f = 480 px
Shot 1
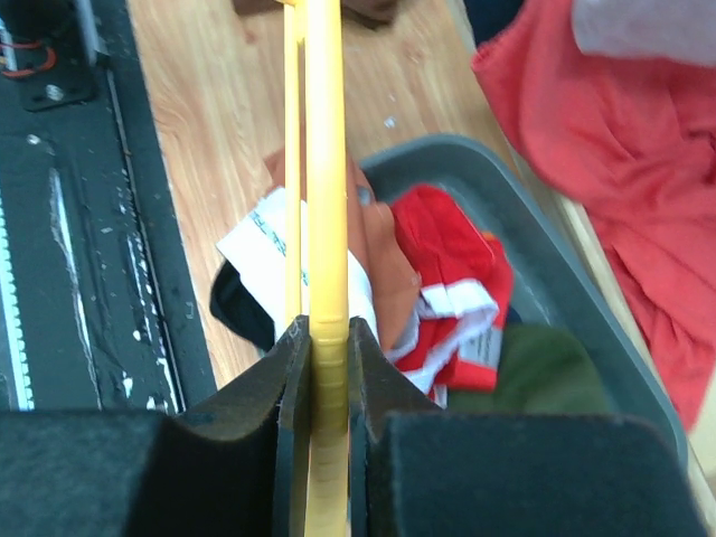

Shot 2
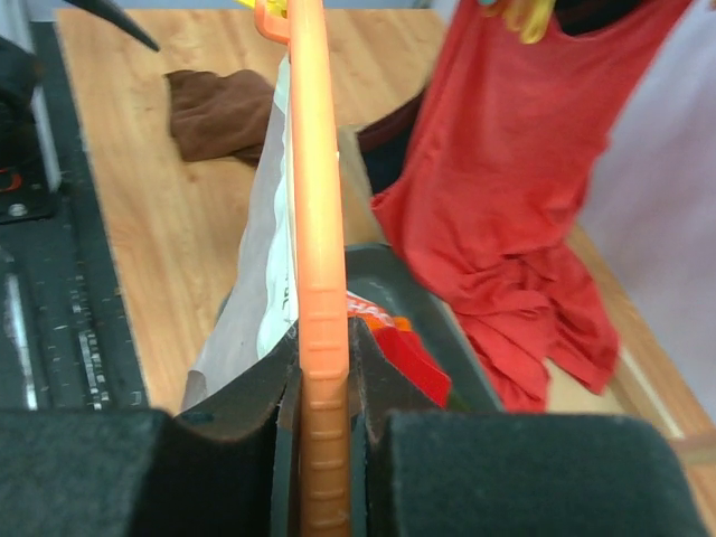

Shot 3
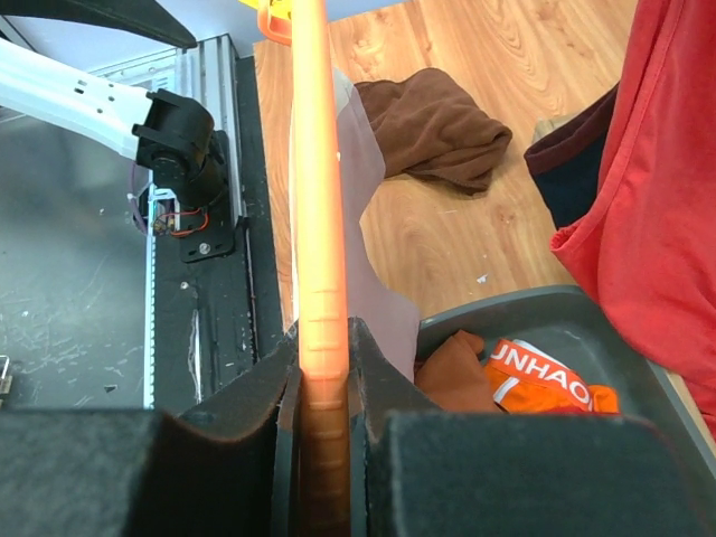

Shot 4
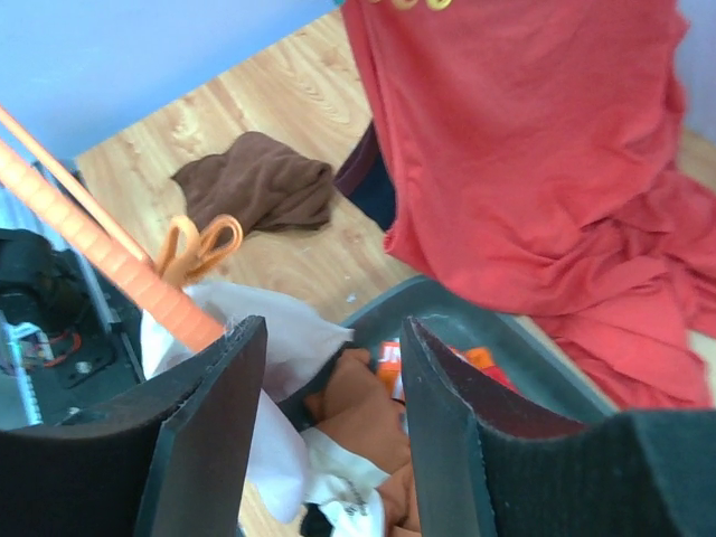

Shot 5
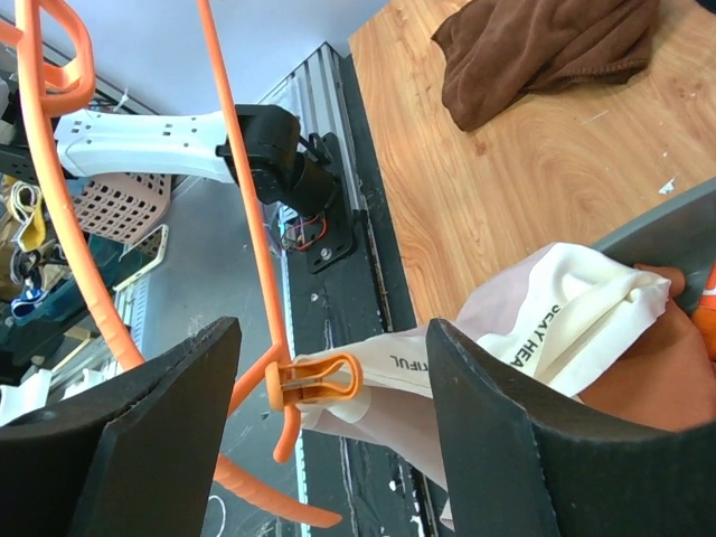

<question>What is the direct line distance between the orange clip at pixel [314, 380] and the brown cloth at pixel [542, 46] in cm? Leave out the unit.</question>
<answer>38.0</answer>
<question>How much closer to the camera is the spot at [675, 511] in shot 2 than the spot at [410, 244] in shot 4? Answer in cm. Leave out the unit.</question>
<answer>40.3</answer>
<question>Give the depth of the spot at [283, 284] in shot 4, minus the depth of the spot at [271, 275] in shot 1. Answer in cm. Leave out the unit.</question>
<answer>24.3</answer>
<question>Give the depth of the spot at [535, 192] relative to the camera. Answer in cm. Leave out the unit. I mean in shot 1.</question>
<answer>44.0</answer>
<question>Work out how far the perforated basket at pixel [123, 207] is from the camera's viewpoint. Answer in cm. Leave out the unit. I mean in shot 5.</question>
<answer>86.8</answer>
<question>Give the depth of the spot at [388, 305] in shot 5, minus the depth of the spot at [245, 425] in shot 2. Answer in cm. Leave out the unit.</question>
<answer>42.1</answer>
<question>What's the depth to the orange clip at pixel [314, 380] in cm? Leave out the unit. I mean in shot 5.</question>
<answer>18.4</answer>
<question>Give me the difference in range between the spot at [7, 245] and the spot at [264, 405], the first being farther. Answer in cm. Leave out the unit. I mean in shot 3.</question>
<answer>58.1</answer>
